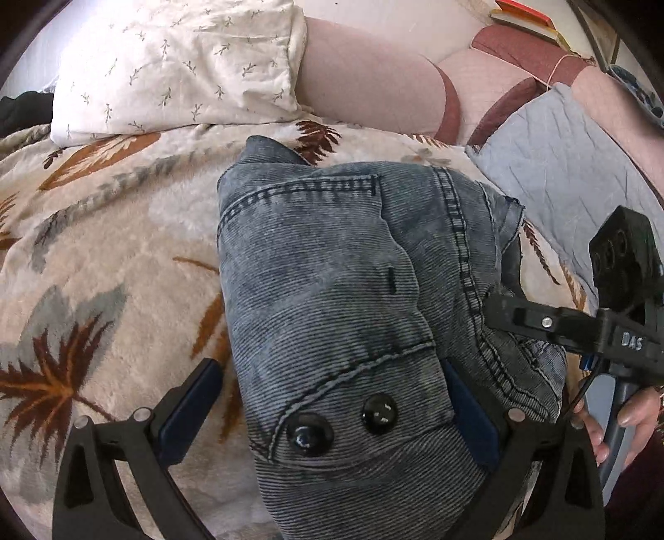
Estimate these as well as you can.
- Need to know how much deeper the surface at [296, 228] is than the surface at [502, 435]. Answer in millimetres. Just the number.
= 48
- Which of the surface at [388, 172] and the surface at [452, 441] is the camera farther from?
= surface at [388, 172]
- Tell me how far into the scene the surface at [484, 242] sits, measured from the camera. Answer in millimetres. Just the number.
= 128
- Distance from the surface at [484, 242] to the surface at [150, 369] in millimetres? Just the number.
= 190
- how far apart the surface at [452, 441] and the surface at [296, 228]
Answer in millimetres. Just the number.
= 103
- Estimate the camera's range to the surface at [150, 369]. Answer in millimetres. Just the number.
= 95
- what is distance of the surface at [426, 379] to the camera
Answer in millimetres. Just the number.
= 82
